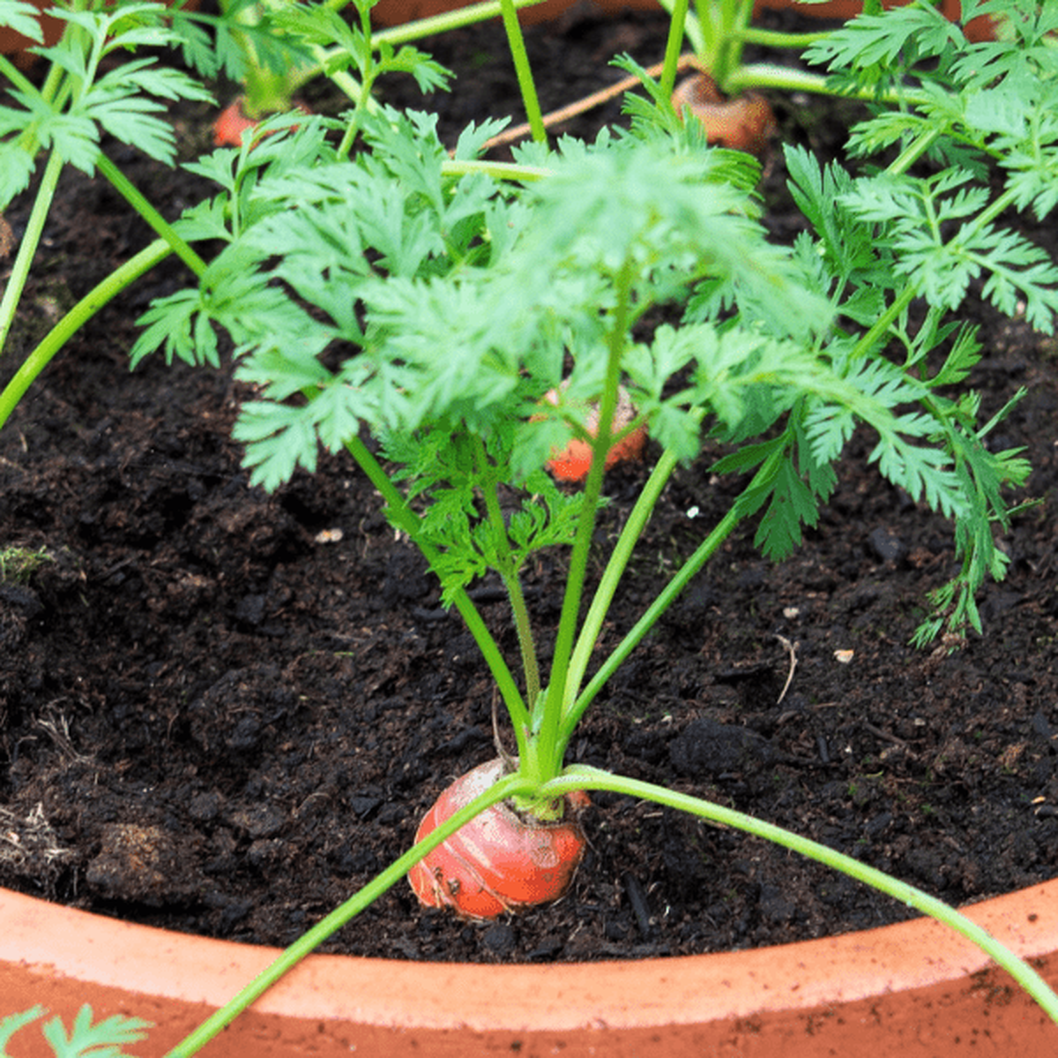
| point (242,628) rearward offset from the small orange carrot at (496,854) (millimeters) | 78 |
| point (85,840) rearward offset from point (318,240) (millimeters) | 65 |
| distance from camera to the green stem at (582,542) (millimeters) | 326 |
| depth reading for point (778,462) (millimeters) | 361 |
| 3D distance between the green stem at (582,542) and the small orange carrot at (496,854) (millimeters) | 75 |
| point (85,840) distance from point (318,240) (millimeters) | 142 |
